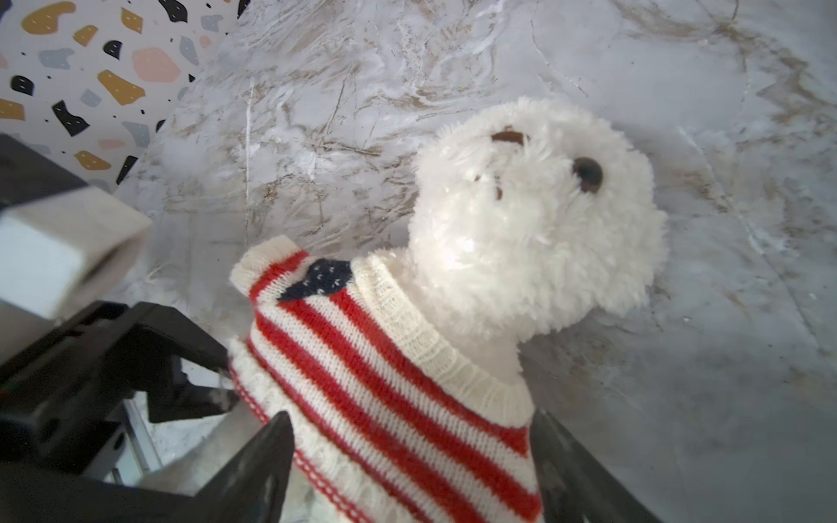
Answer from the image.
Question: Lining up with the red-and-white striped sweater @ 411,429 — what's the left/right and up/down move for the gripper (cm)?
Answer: right by 0.1; down by 2.6

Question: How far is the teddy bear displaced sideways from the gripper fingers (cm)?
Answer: left by 1.3

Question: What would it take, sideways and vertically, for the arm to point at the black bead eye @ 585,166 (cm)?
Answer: right by 8.0; up by 6.3

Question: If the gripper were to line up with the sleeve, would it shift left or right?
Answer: left

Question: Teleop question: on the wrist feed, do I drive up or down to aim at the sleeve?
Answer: up

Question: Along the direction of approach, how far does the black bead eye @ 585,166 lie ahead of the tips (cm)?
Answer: 7.3

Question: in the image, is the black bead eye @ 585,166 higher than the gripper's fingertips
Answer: yes

